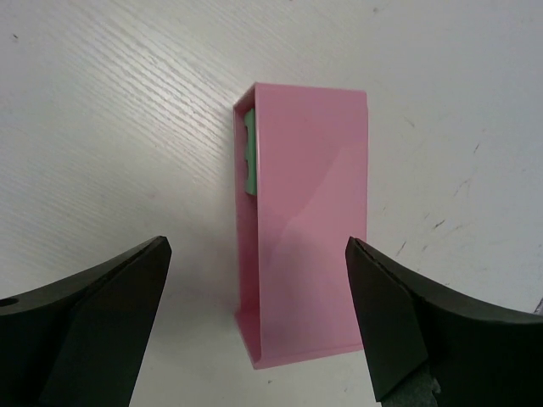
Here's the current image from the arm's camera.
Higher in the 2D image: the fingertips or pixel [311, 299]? the fingertips
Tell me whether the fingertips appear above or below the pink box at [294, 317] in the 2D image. above
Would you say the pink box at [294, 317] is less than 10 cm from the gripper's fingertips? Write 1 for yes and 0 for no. 1
